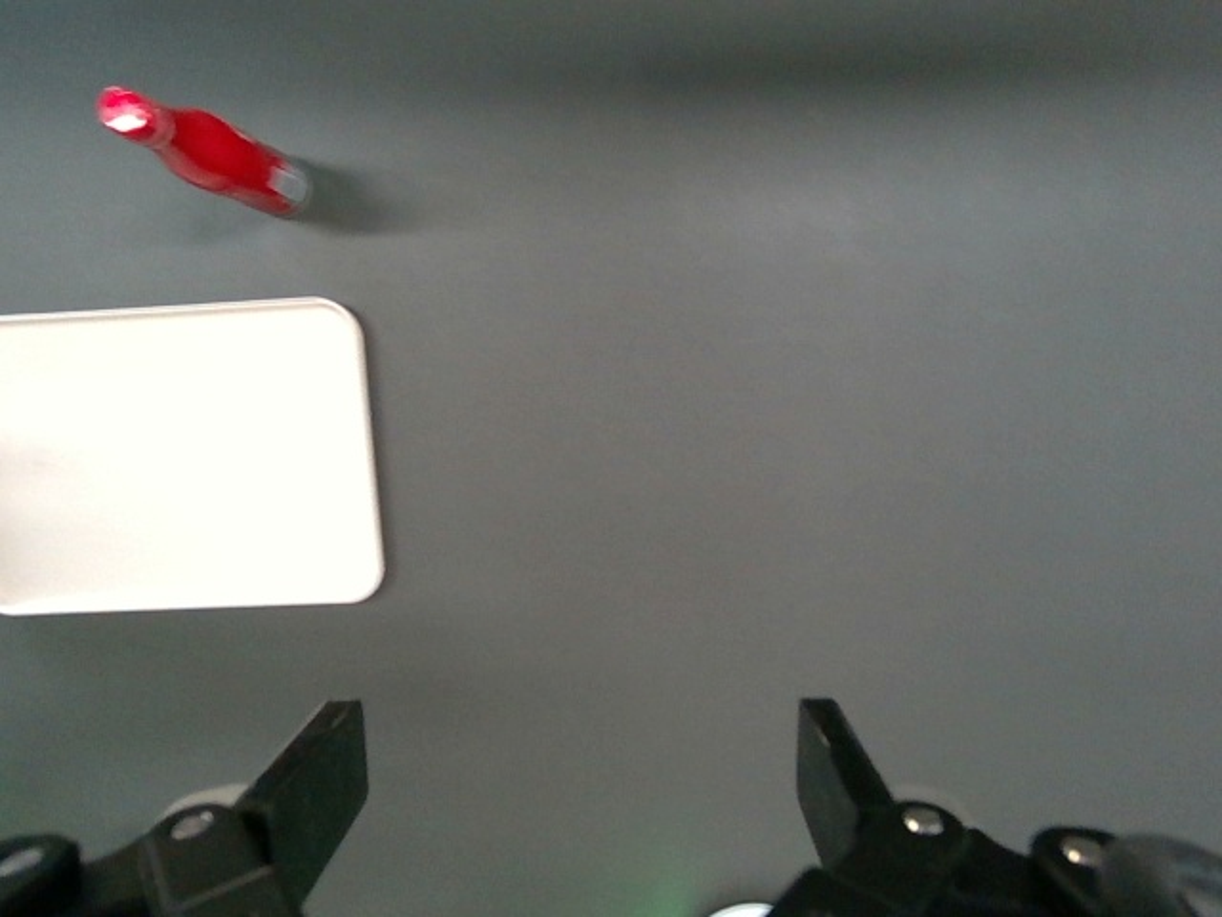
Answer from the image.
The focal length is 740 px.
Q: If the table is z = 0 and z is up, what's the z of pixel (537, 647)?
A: approximately 0cm
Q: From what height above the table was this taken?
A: approximately 63cm
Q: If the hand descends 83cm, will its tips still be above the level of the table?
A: no
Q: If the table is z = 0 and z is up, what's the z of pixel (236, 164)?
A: approximately 10cm
